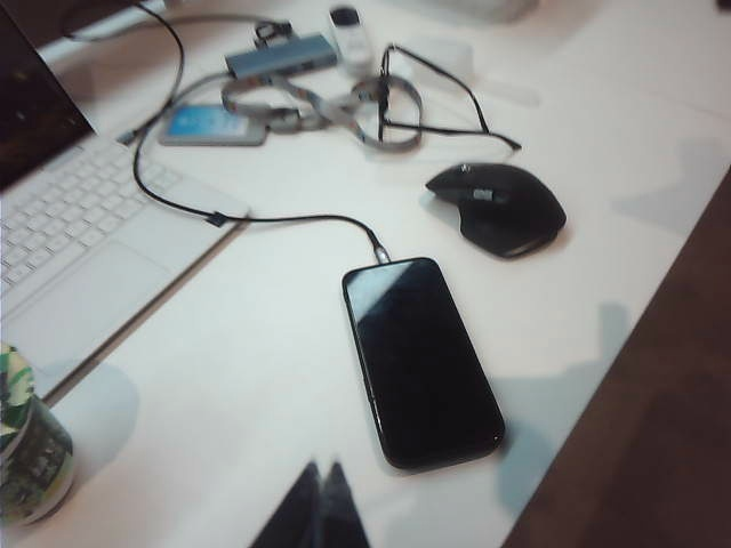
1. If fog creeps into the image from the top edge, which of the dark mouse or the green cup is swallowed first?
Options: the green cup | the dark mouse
the dark mouse
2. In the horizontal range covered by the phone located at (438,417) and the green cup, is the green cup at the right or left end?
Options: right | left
left
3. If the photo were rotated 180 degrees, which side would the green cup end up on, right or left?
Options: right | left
right
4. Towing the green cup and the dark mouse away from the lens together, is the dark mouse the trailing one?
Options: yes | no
no
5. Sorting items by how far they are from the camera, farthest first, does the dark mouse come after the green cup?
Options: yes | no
no
